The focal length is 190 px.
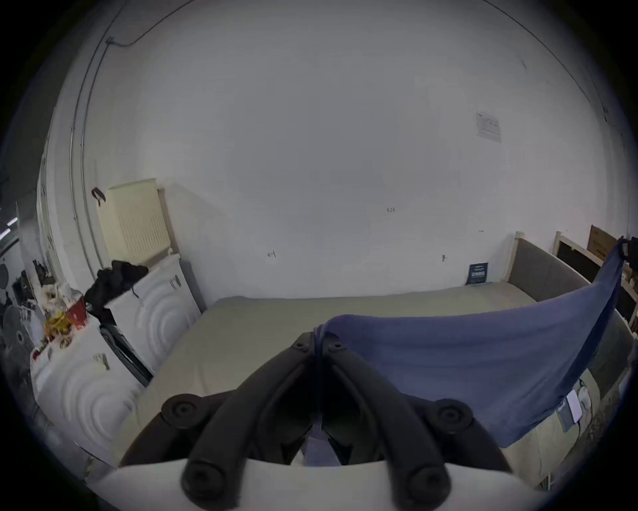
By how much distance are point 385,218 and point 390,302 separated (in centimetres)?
44.1

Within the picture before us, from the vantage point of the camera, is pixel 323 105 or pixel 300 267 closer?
pixel 323 105

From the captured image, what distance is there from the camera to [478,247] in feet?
2.868

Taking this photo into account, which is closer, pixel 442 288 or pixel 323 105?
pixel 323 105

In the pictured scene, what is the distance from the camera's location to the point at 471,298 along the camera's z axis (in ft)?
2.712

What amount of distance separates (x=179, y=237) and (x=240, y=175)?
62.7 centimetres

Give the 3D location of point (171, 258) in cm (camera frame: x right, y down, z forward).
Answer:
(-87.1, 1.2, 88.6)

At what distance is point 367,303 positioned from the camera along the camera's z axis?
37.81 inches

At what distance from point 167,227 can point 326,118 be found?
3.913 feet

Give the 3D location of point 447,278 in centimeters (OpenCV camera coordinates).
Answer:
(77.5, 13.3, 97.3)

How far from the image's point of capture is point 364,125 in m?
0.719

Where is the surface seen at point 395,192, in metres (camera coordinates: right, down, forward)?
(0.368, -0.307, 0.830)

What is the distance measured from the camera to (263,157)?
2.677ft

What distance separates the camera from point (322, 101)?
688mm

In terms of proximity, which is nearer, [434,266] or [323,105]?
[323,105]

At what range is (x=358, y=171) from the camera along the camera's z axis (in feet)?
2.660

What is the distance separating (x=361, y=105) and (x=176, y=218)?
1246mm

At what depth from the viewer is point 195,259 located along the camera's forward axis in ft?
3.564

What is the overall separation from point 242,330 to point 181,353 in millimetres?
336

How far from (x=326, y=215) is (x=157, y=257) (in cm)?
101.5

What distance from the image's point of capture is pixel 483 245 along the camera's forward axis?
866 millimetres
